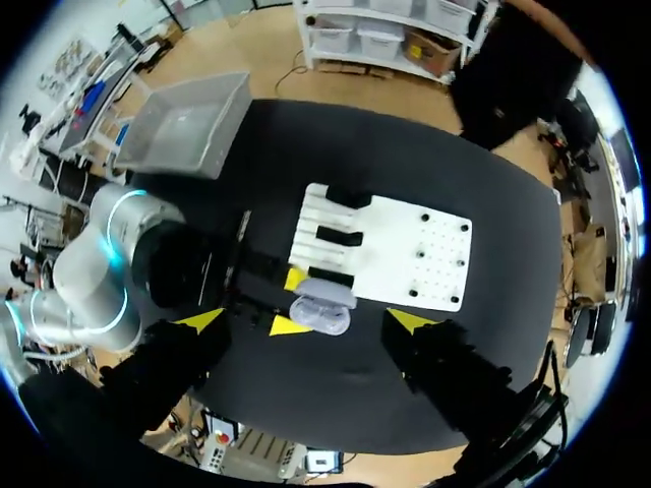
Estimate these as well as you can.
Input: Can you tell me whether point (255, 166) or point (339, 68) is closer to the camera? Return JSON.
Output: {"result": "point (255, 166)"}
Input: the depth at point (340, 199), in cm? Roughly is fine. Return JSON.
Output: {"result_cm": 31}
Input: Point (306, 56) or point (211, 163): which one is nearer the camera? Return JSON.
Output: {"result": "point (211, 163)"}
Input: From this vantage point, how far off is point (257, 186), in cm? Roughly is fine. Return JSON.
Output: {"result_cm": 36}
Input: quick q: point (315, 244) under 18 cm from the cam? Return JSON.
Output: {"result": false}
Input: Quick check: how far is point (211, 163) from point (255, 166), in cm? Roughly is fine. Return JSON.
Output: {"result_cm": 8}
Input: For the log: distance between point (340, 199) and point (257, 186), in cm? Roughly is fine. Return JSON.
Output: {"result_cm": 15}
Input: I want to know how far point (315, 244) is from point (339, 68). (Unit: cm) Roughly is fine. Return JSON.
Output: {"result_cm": 162}
